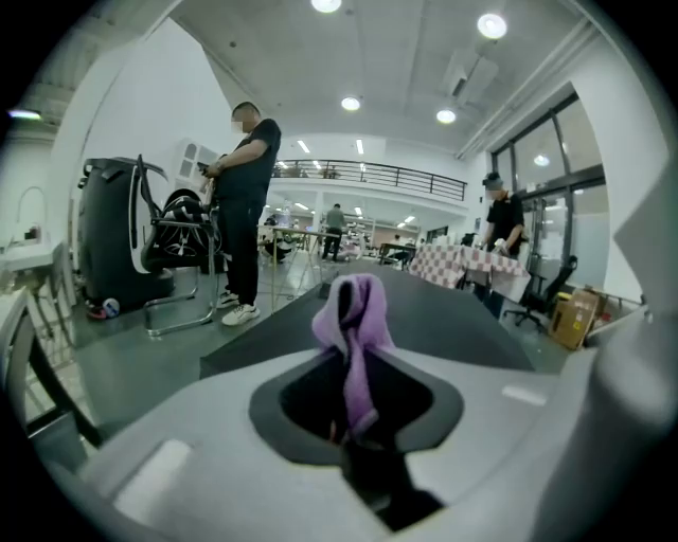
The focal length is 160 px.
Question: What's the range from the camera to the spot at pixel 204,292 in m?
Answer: Maybe 1.25 m.

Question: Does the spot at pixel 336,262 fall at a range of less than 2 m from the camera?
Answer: nope

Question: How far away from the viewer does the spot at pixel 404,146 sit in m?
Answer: The depth is 4.91 m.

